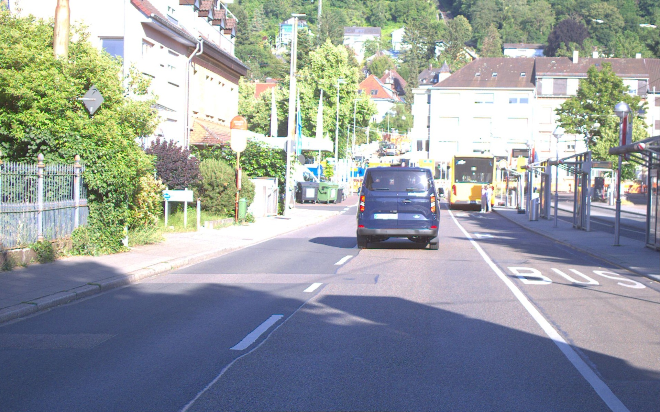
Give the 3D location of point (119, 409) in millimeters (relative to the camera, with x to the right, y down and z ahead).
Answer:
(-1449, 1437, 8201)

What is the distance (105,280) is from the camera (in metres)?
17.7

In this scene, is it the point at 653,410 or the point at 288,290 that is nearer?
the point at 653,410

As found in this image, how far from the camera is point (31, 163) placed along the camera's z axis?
22732mm

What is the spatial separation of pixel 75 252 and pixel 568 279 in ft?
28.1

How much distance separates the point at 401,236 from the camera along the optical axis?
2708 centimetres

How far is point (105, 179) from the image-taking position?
2213 cm

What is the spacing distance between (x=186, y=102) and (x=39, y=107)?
28.0 meters

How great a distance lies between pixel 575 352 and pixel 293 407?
401 centimetres

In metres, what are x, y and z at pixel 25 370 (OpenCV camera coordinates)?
(-2.55, 1.42, 9.94)

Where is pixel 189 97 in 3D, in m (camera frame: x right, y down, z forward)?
(-5.93, -4.42, 50.36)

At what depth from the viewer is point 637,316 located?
48.1ft

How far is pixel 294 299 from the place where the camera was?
16.0 m

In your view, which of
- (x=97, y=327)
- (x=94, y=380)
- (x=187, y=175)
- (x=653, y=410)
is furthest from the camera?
(x=187, y=175)

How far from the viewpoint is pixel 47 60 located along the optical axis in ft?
73.0

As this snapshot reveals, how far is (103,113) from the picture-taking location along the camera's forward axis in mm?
22498

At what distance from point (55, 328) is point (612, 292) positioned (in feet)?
29.2

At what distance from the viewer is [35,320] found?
1369 cm

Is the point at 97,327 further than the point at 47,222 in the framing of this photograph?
No

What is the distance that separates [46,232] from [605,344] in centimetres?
1028

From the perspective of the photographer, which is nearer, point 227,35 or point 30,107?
point 30,107

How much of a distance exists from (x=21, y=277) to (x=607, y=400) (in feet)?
34.6

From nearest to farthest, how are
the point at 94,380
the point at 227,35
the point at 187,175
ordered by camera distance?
1. the point at 94,380
2. the point at 187,175
3. the point at 227,35
